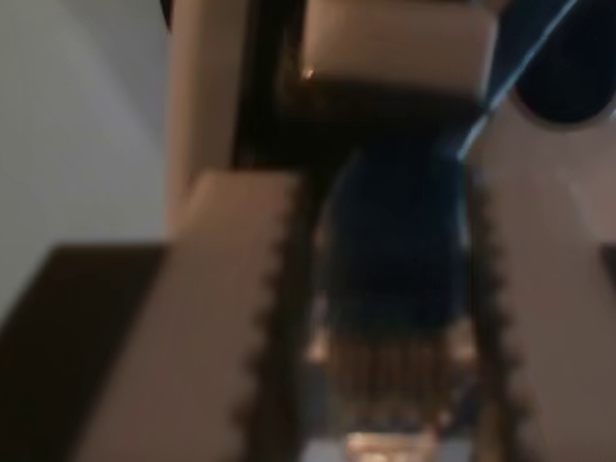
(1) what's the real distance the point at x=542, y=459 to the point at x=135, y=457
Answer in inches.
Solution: 1.0
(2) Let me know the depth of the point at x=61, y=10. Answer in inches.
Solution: 100.4
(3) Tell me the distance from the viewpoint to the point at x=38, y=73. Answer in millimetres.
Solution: 2501
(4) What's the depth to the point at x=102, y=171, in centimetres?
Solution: 257.6
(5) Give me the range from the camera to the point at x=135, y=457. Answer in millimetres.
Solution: 75
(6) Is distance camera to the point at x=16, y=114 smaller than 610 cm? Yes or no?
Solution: yes
